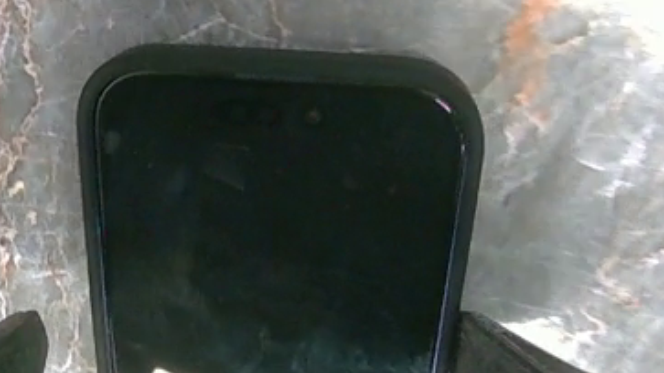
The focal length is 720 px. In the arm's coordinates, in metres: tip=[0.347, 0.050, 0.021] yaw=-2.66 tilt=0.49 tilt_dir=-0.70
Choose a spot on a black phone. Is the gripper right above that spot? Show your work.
Black phone: pixel (280, 198)
Where the gripper would land: (245, 327)
Gap right in the picture ~ 0.006 m
Gap up in the picture ~ 0.029 m
Picture right, in the arm's axes = (cos(yaw), sin(yaw)) = (cos(-2.66), sin(-2.66)) = (-0.886, -0.463)
Picture up, in the arm's axes = (-sin(yaw), cos(yaw)) = (0.463, -0.886)
Move = gap right * picture right + gap up * picture up = 0.006 * (-0.886, -0.463) + 0.029 * (0.463, -0.886) = (0.008, -0.028) m
New position = tip + move = (0.347, 0.050) + (0.008, -0.028) = (0.355, 0.022) m
Length of the move = sqrt(0.008**2 + (-0.028)**2) = 0.029 m
Lined up (within 0.02 m)? 0.029 >= 0.02, so no
